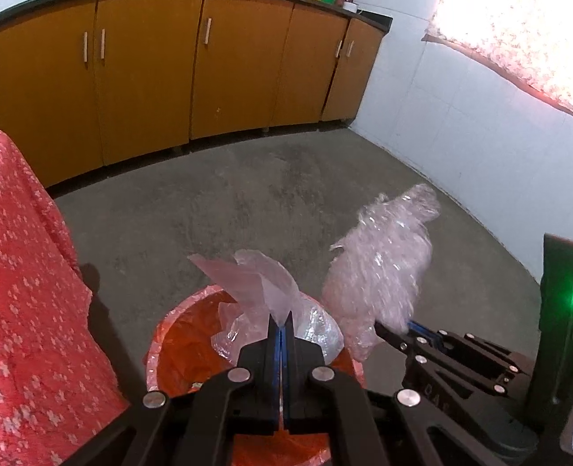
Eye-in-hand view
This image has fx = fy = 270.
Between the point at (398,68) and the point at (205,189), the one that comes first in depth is the point at (205,189).
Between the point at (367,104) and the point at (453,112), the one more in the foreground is the point at (453,112).
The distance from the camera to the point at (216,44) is 33 inches.
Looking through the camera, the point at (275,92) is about 46 inches away.
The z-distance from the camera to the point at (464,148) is 49 inches.
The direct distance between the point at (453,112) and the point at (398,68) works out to 17 inches.
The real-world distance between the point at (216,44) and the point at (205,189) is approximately 23 inches.
